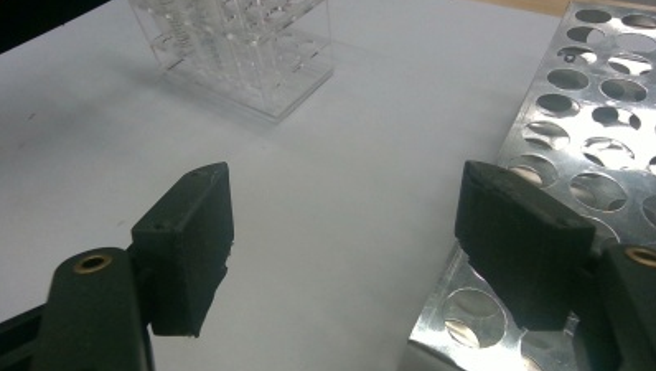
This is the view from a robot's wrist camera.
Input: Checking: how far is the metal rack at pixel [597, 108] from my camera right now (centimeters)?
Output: 16.8
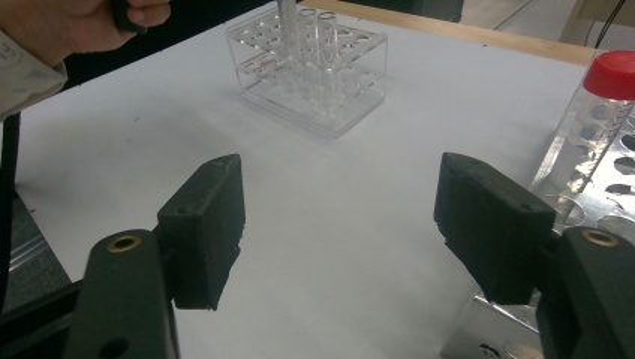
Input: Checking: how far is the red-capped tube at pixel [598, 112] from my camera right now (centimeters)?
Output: 13.1
